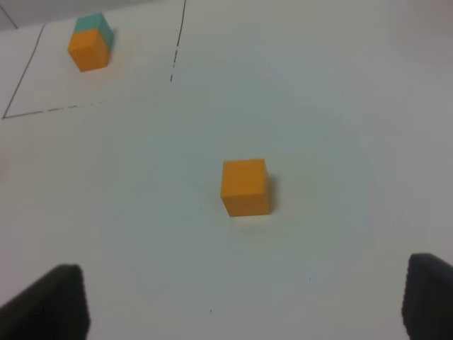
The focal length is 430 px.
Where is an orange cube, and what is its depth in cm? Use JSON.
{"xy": [245, 186], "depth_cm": 37.6}
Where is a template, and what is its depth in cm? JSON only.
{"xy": [145, 53], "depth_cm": 62.3}
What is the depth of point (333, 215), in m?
0.390
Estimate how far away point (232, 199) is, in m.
0.382
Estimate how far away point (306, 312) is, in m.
0.344
